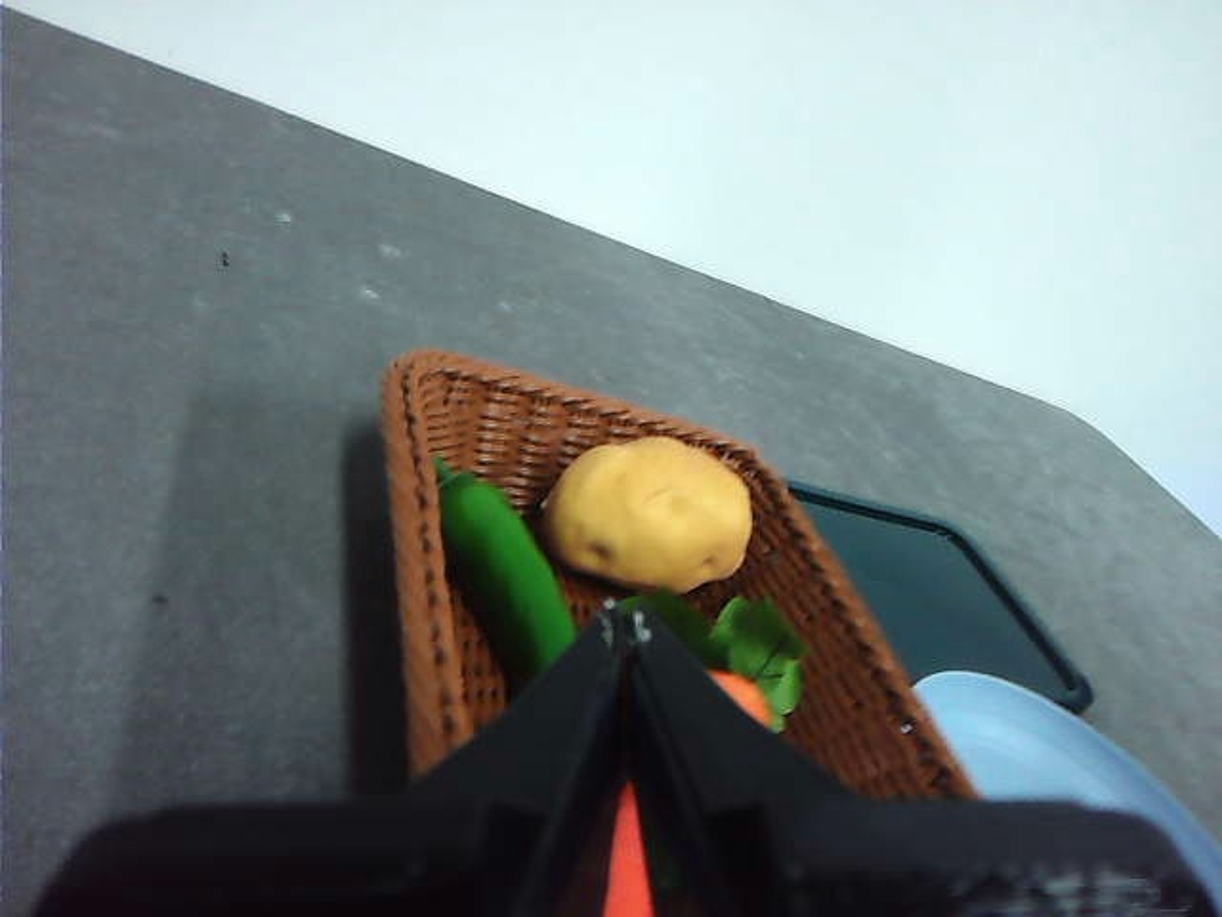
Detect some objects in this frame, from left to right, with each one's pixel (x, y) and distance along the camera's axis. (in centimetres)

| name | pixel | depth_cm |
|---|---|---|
| green cucumber | [510, 585] | 30.0 |
| yellow potato | [644, 512] | 33.4 |
| brown wicker basket | [858, 715] | 32.4 |
| dark green tray | [936, 597] | 52.9 |
| light blue plate | [1012, 742] | 43.7 |

